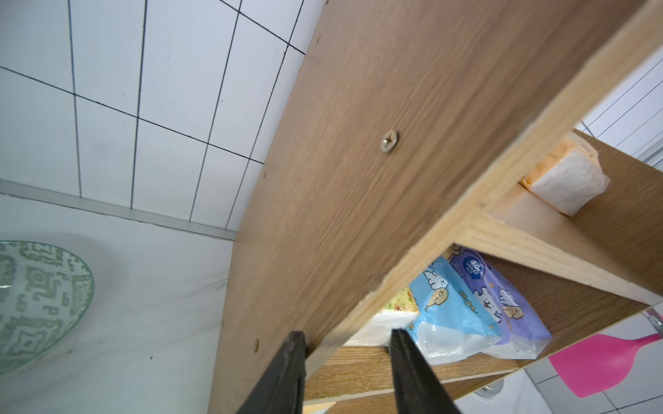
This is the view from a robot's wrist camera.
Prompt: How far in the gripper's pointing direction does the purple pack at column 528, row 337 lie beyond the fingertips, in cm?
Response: About 9.3 cm along the axis.

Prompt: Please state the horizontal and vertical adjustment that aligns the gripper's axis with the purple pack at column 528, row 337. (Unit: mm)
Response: Move the gripper 189 mm right and 128 mm down.

